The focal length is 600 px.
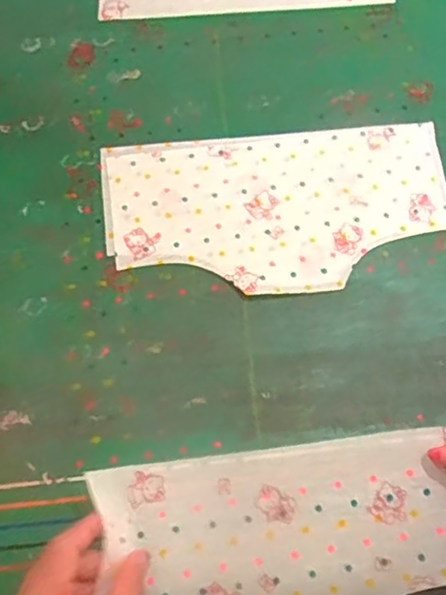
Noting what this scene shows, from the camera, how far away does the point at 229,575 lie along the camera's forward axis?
46.5cm

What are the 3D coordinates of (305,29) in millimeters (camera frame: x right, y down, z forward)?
(91, -294, 685)

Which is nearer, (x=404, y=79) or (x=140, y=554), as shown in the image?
(x=140, y=554)

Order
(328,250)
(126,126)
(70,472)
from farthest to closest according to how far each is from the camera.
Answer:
(126,126)
(328,250)
(70,472)

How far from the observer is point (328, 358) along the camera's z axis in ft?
1.741

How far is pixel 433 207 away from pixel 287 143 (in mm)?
158

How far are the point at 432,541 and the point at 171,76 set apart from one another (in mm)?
518

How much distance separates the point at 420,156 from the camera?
24.24 inches

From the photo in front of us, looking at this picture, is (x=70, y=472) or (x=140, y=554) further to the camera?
(x=70, y=472)

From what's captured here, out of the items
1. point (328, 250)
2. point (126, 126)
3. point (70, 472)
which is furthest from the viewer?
point (126, 126)

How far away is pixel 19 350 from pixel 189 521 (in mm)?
211

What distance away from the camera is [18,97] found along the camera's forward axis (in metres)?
0.651

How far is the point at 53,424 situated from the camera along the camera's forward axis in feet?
1.683

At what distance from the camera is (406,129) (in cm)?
62.9

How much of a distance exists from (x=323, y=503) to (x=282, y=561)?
2.22 inches

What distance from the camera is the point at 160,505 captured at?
0.485 m

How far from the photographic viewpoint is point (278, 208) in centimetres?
59.3

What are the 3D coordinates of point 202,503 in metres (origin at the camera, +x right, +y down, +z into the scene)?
(-0.017, 0.169, 0.487)

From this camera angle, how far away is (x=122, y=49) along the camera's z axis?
67.5 cm

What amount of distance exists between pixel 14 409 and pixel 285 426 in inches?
9.15

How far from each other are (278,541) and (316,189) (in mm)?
331

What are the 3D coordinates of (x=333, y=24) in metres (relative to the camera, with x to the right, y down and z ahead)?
(0.123, -0.302, 0.690)

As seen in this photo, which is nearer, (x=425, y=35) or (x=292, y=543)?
(x=292, y=543)
